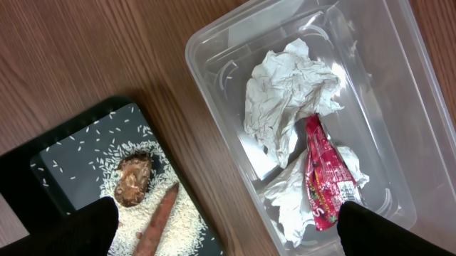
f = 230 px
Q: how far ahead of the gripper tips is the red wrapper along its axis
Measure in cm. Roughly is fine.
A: 15 centimetres
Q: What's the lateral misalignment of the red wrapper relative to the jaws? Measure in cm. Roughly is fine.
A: Right by 12 centimetres
